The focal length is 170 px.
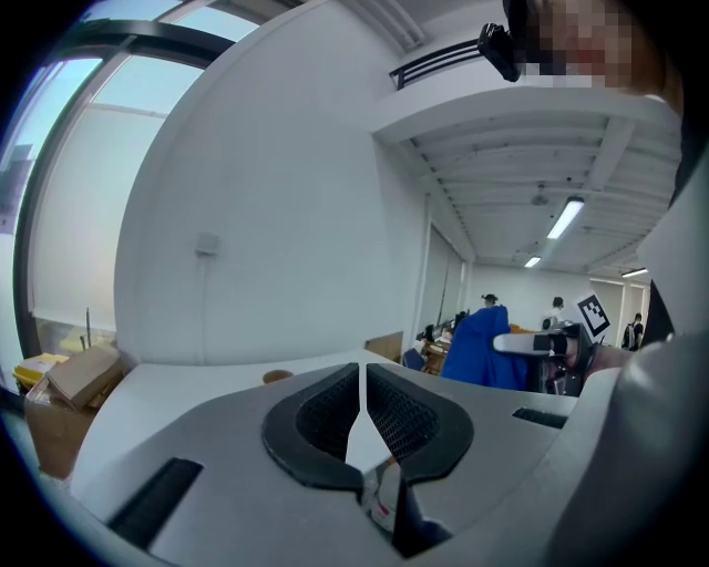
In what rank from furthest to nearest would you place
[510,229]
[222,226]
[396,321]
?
[510,229] → [396,321] → [222,226]

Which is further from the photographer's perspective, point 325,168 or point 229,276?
point 325,168

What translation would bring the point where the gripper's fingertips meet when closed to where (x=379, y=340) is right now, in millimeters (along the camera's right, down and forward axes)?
(181, 462, 1320)

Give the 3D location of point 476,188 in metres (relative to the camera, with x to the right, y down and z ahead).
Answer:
(1.549, -1.223, 1.751)

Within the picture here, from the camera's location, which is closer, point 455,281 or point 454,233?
point 454,233

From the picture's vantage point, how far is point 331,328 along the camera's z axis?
105.6 centimetres

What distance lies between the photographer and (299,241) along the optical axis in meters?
0.837

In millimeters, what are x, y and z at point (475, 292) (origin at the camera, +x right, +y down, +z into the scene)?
(3618, 327, 4541)

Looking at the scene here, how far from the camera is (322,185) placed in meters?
0.884

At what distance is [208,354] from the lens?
21.95 inches

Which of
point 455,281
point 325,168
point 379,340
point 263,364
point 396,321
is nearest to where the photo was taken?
point 263,364

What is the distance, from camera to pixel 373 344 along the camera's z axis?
137.4cm

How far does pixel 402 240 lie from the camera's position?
61.73 inches

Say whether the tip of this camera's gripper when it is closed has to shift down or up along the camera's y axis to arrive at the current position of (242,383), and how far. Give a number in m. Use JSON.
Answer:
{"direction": "down", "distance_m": 0.327}

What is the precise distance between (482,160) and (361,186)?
1397 mm

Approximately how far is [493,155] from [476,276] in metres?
4.345

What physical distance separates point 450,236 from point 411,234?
1957 millimetres

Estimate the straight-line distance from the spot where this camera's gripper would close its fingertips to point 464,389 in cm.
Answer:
6.2

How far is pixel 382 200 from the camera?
1287mm

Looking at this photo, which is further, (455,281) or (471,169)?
(455,281)

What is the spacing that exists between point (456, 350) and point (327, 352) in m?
0.976

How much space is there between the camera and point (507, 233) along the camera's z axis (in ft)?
8.701

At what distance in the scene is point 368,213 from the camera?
1.185 meters

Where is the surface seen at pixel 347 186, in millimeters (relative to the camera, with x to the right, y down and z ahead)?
(-70, -630, 1012)

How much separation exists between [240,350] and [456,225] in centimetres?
338.5

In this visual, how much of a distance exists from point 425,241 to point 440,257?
52.01 inches

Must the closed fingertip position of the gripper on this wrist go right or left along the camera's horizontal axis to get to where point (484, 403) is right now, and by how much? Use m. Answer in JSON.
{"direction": "right", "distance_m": 0.046}
